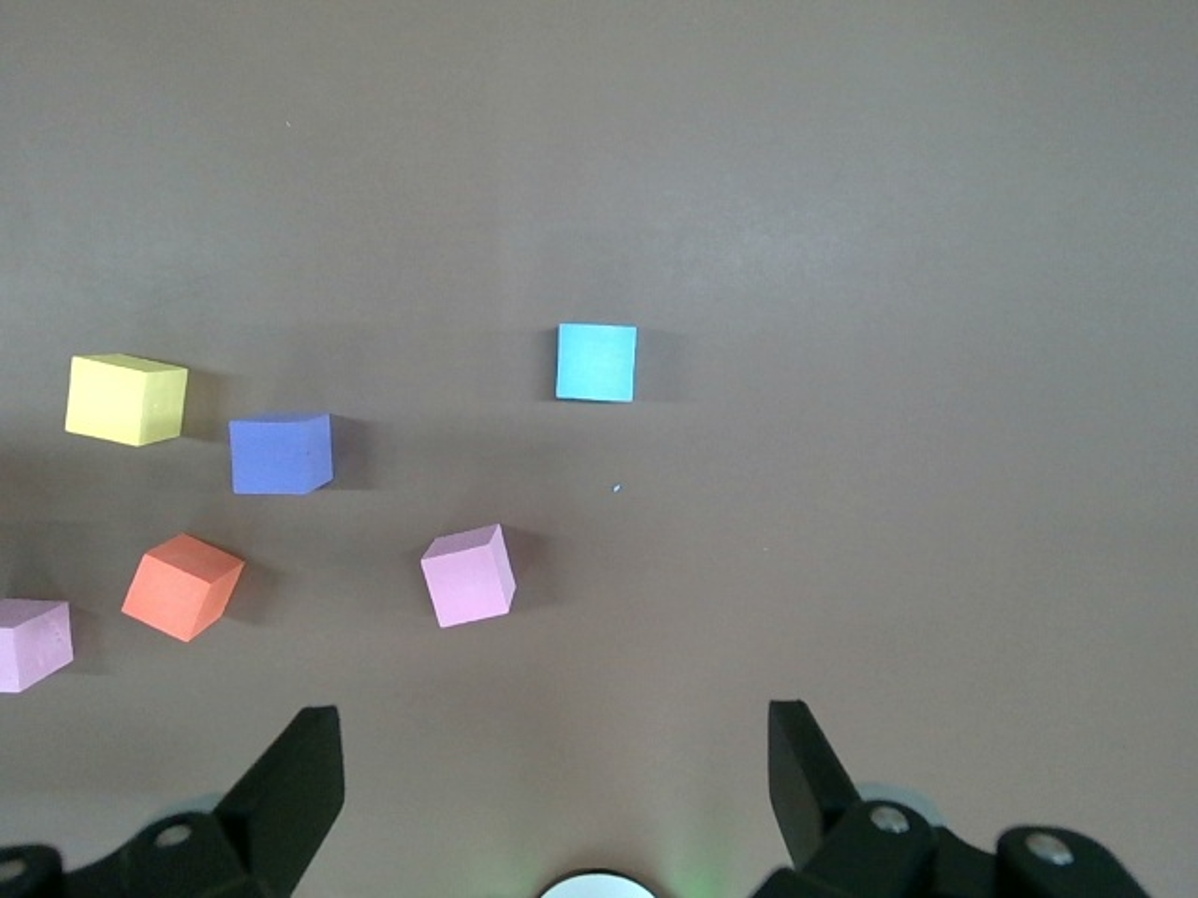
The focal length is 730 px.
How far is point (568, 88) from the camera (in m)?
0.586
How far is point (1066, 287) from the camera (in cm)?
60.5
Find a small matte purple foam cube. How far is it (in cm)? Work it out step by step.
Position in the image: (468, 569)
Opposite edges: (458, 534), (479, 617)
Span in pixels = √((479 − 458)² + (617 − 534)²) = 86 px
Real span ≈ 7.5 cm
Distance from the camera = focal length × real span / span in pixels = 730 × 7.5 / 86 = 63.7 cm
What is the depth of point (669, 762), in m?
0.695
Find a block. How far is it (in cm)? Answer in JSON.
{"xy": [122, 397], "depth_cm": 56.8}
